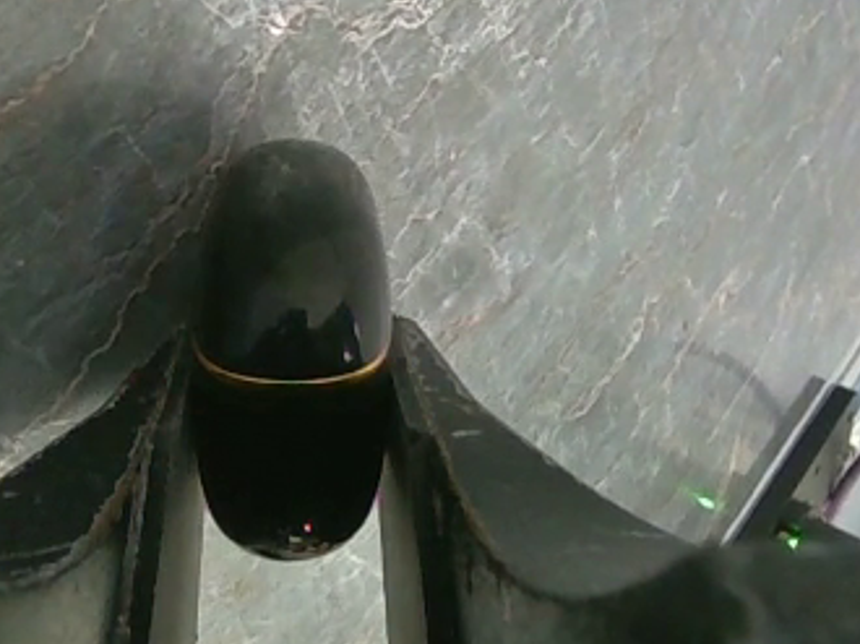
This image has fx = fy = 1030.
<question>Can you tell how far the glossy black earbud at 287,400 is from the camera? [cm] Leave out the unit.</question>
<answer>11.9</answer>
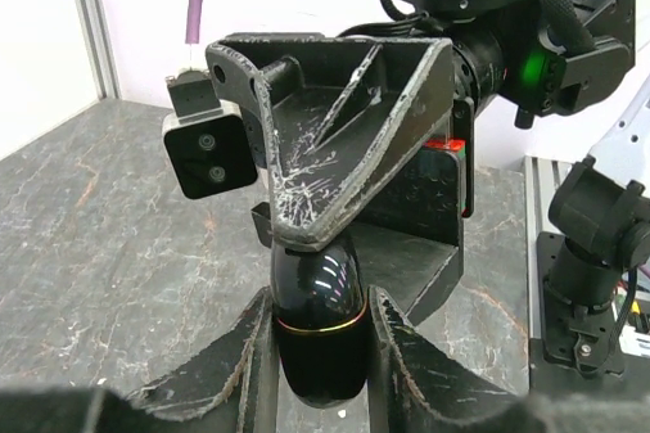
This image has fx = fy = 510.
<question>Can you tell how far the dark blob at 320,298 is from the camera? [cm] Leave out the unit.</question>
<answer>11.7</answer>
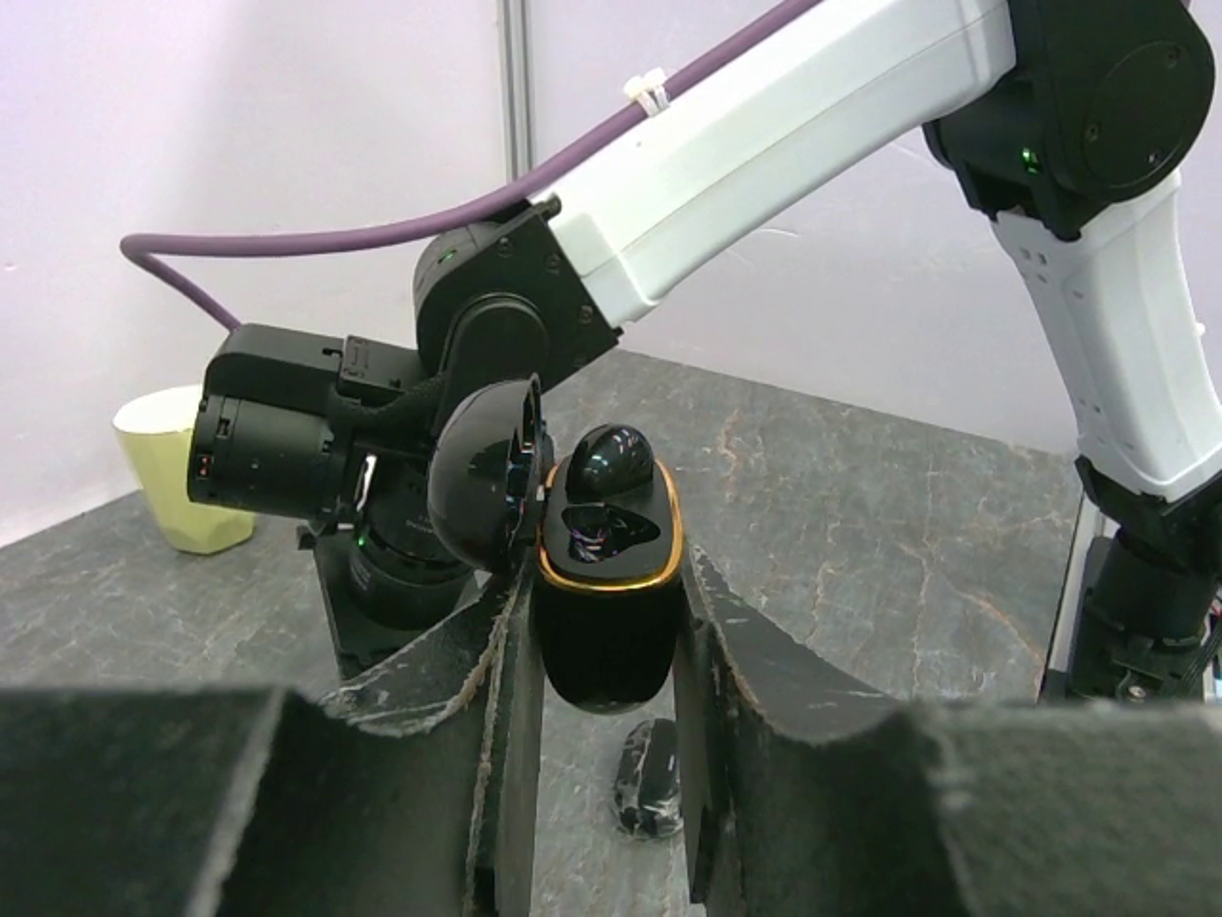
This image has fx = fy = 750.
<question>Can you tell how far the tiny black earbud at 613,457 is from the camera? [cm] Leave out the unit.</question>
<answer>13.0</answer>
